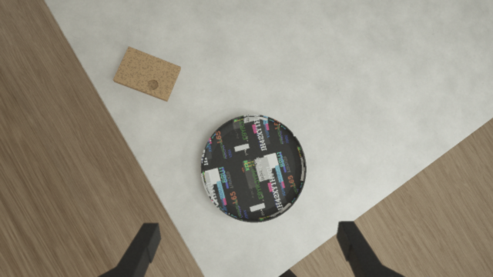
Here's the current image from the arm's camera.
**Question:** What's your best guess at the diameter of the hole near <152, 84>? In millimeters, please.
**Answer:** 19 mm.

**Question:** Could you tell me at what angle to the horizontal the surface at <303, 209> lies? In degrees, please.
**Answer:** 0°.

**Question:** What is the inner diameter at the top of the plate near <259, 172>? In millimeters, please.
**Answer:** 189 mm.

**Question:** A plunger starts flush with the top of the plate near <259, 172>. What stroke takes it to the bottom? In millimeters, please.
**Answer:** 14 mm.

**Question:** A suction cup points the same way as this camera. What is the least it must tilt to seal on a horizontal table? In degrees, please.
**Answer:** 13°.

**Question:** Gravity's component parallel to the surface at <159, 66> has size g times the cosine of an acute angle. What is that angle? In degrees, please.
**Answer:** 90°.

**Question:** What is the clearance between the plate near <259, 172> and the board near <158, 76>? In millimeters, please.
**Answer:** 102 mm.

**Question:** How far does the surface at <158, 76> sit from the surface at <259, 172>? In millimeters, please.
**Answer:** 252 mm.

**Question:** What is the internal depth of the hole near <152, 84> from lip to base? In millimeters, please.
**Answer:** 7 mm.

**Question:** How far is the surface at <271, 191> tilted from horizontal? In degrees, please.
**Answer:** 0°.

